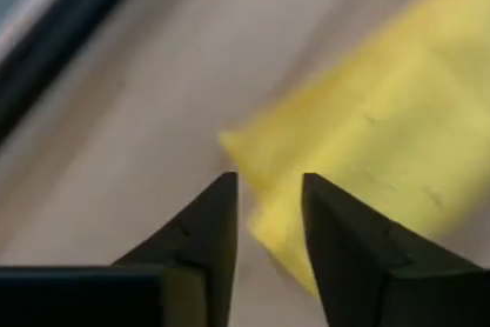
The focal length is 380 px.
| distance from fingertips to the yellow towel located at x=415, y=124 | 2.8 inches |
